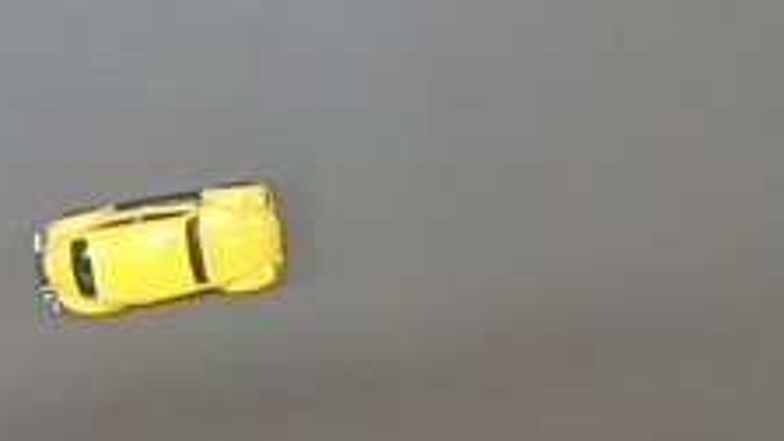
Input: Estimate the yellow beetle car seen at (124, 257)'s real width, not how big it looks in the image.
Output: 1.9 inches
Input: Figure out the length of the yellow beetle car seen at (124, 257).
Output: 4.3 inches
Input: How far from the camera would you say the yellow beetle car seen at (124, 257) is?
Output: 23.1 inches
